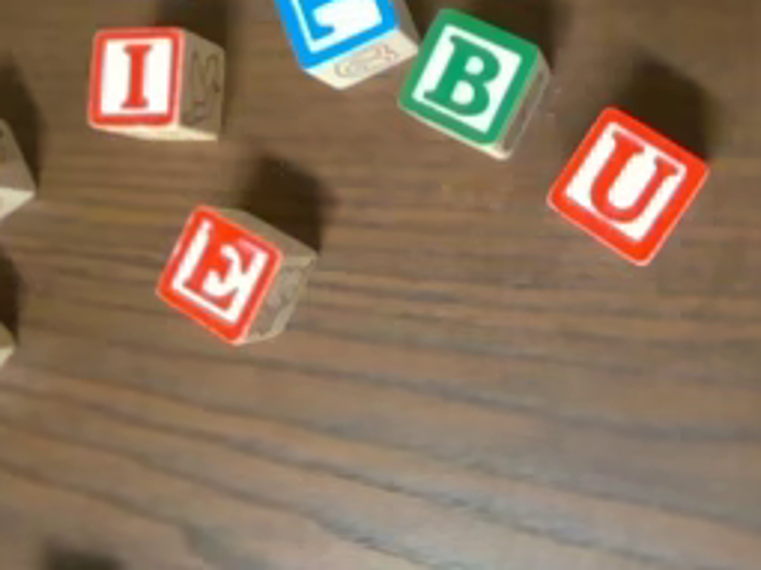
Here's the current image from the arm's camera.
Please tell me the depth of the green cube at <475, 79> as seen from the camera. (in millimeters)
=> I'd say 259 mm.
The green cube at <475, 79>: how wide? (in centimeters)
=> The green cube at <475, 79>: about 3 cm.
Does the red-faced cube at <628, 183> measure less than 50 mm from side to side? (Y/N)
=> Y
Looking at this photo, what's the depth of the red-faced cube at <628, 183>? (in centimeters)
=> Depth: 24 cm.
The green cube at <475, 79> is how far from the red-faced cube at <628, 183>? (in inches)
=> 2 in or so.
